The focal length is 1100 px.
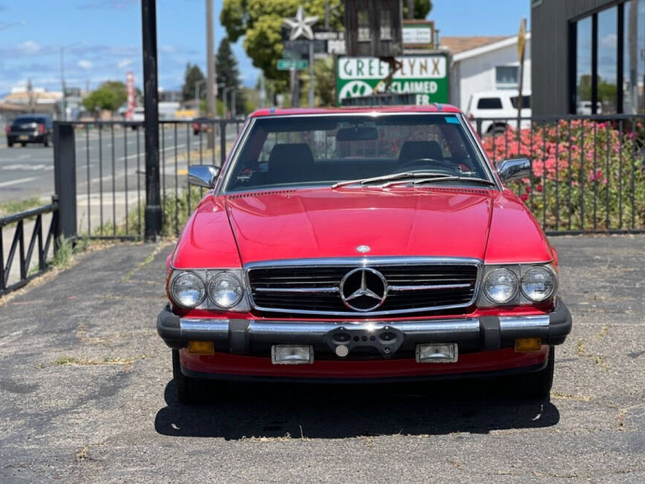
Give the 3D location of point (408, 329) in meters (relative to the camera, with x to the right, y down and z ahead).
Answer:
(0.37, 0.37, 4.70)

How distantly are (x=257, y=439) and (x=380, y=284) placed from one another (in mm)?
902

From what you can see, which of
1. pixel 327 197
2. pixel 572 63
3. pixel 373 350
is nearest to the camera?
pixel 373 350

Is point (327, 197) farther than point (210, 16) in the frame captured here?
No

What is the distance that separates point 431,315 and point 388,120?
2168 mm

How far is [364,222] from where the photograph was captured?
512 centimetres

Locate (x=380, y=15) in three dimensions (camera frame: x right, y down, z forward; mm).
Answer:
(783, -3034, 14695)

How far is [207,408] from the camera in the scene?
5.46 metres

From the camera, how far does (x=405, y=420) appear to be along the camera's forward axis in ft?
17.0

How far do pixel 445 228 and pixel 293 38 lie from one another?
1675 centimetres

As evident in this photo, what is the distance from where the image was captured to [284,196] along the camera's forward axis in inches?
228

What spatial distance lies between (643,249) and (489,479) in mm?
7033

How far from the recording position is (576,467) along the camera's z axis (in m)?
4.42

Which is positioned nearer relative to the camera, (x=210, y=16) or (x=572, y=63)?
(x=572, y=63)

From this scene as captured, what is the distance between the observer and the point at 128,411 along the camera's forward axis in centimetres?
544

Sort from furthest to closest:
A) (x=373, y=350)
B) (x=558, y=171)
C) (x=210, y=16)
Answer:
(x=210, y=16) → (x=558, y=171) → (x=373, y=350)

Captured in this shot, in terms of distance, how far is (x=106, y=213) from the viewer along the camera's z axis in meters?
16.8

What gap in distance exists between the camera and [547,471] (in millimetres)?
4367

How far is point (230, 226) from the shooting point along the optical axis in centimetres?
525

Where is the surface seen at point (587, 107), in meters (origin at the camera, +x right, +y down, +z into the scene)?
(4.27, -2.17, 17.67)

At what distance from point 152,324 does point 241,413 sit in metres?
2.42

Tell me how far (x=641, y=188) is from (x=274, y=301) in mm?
8467

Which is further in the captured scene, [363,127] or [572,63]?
[572,63]
